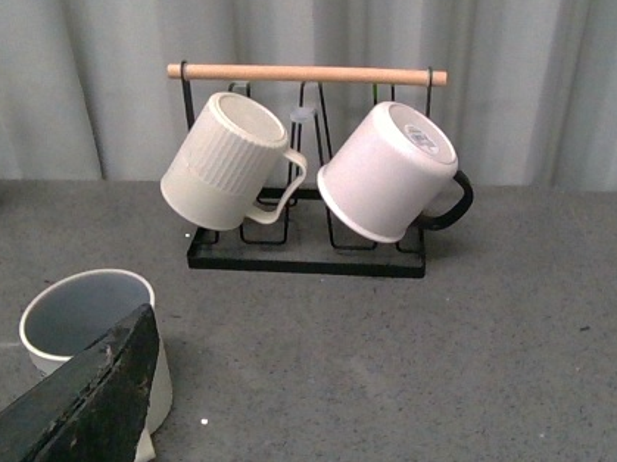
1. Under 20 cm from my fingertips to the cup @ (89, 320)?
No
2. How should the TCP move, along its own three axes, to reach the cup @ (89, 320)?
Left by 18.6 cm, then down by 21.9 cm, then forward by 23.5 cm
